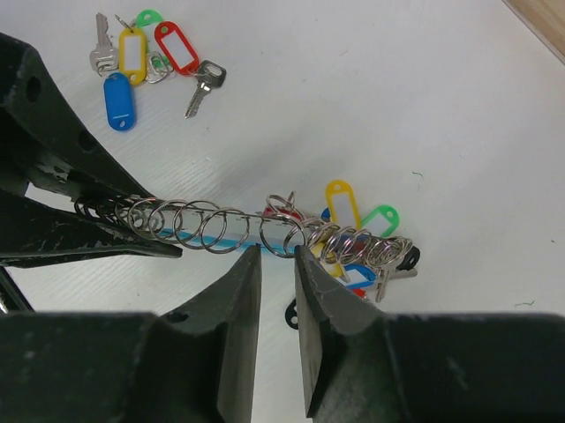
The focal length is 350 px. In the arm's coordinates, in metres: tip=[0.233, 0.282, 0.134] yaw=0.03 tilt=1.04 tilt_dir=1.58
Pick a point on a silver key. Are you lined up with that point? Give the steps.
Silver key: pixel (210, 75)
Where the gripper would land if lowered straight down: (277, 251)
Offset right in the image ≈ -0.052 m
Offset up in the image ≈ 0.152 m
Image right, in the arm's axes = (cos(yaw), sin(yaw)) = (cos(0.03), sin(0.03)) = (1.000, 0.030)
Image up, in the arm's axes = (-sin(yaw), cos(yaw)) = (-0.030, 1.000)
Move = offset right × image right + offset up × image up = -0.052 × (1.000, 0.030) + 0.152 × (-0.030, 1.000) = (-0.057, 0.150) m
Target = tip + move = (0.233, 0.282) + (-0.057, 0.150) = (0.176, 0.432) m
Distance to move = √((-0.057)² + 0.150²) = 0.160 m
Lined up (within 0.02 m)? 0.160 ≥ 0.02, so no
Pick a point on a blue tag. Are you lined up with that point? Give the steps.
Blue tag: pixel (118, 92)
Where the gripper would land if lowered straight down: (277, 251)
Offset right in the image ≈ -0.125 m
Offset up in the image ≈ 0.132 m
Image right, in the arm's axes = (cos(yaw), sin(yaw)) = (cos(0.03), sin(0.03)) = (1.000, 0.030)
Image up, in the arm's axes = (-sin(yaw), cos(yaw)) = (-0.030, 1.000)
Move = offset right × image right + offset up × image up = -0.125 × (1.000, 0.030) + 0.132 × (-0.030, 1.000) = (-0.129, 0.128) m
Target = tip + move = (0.233, 0.282) + (-0.129, 0.128) = (0.104, 0.410) m
Distance to move = √((-0.129)² + 0.128²) = 0.182 m
Lined up (within 0.02 m)? 0.182 ≥ 0.02, so no
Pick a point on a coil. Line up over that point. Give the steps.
Coil: pixel (157, 219)
Where the gripper would land if lowered straight down: (277, 251)
Offset right in the image ≈ -0.051 m
Offset up in the image ≈ 0.014 m
Image right, in the arm's axes = (cos(yaw), sin(yaw)) = (cos(0.03), sin(0.03)) = (1.000, 0.030)
Image up, in the arm's axes = (-sin(yaw), cos(yaw)) = (-0.030, 1.000)
Move = offset right × image right + offset up × image up = -0.051 × (1.000, 0.030) + 0.014 × (-0.030, 1.000) = (-0.051, 0.012) m
Target = tip + move = (0.233, 0.282) + (-0.051, 0.012) = (0.182, 0.294) m
Distance to move = √((-0.051)² + 0.012²) = 0.052 m
Lined up before the move (within 0.02 m)? 0.052 ≥ 0.02, so no
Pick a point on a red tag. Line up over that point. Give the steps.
Red tag: pixel (171, 40)
Where the gripper would land if lowered straight down: (277, 251)
Offset right in the image ≈ -0.085 m
Offset up in the image ≈ 0.179 m
Image right, in the arm's axes = (cos(yaw), sin(yaw)) = (cos(0.03), sin(0.03)) = (1.000, 0.030)
Image up, in the arm's axes = (-sin(yaw), cos(yaw)) = (-0.030, 1.000)
Move = offset right × image right + offset up × image up = -0.085 × (1.000, 0.030) + 0.179 × (-0.030, 1.000) = (-0.090, 0.176) m
Target = tip + move = (0.233, 0.282) + (-0.090, 0.176) = (0.143, 0.458) m
Distance to move = √((-0.090)² + 0.176²) = 0.198 m
Lined up before the move (within 0.02 m)? 0.198 ≥ 0.02, so no
